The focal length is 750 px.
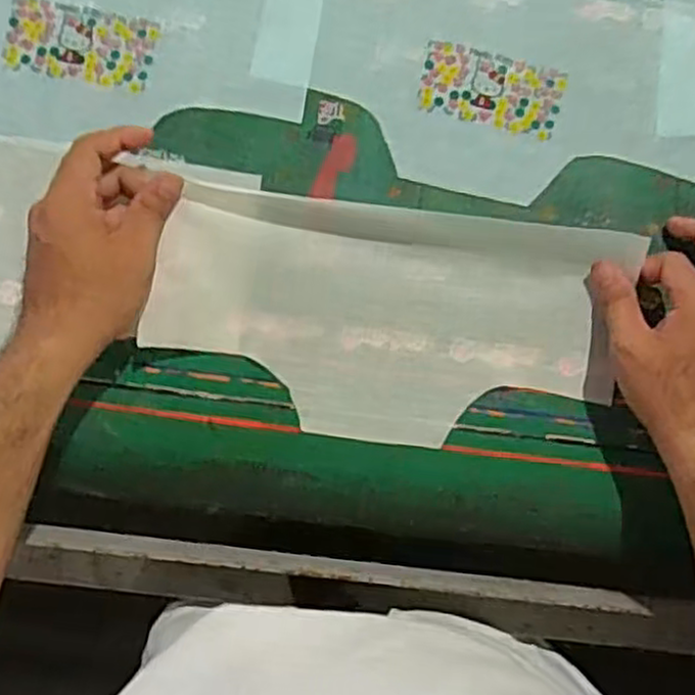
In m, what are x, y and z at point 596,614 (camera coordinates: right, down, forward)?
(0.160, 0.172, 0.472)

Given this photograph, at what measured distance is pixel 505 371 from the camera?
503 mm

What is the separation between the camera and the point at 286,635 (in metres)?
0.394

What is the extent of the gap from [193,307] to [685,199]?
0.353m

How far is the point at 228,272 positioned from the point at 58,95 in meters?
0.172

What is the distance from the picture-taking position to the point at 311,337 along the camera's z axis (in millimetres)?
511

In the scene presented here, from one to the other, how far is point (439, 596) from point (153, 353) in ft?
0.800

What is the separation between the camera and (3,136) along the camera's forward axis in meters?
0.523

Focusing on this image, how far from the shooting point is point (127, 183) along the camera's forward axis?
1.612 feet

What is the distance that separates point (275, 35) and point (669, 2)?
0.937 feet

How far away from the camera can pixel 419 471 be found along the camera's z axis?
1.671 ft

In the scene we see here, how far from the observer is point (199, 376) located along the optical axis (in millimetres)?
507

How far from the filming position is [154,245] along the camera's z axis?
47.9 cm

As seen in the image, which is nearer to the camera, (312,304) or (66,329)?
(66,329)

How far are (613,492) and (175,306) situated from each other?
12.72 inches

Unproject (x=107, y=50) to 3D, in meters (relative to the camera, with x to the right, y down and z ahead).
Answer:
(-0.165, -0.206, 0.525)

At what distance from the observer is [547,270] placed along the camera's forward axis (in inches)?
19.94

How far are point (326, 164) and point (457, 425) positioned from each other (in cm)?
20.3

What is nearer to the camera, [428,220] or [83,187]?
[83,187]

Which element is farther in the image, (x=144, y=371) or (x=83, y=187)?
(x=144, y=371)

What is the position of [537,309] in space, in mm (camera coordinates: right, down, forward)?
(131, -26, 507)
